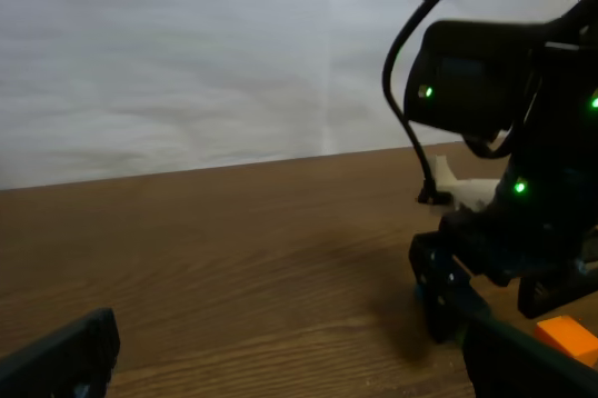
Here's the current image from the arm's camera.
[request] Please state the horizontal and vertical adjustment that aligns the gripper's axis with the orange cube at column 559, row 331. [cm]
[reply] Shift 13.8 cm to the right and 7.0 cm down.
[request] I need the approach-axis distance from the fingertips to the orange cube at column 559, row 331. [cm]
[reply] Roughly 7.5 cm.
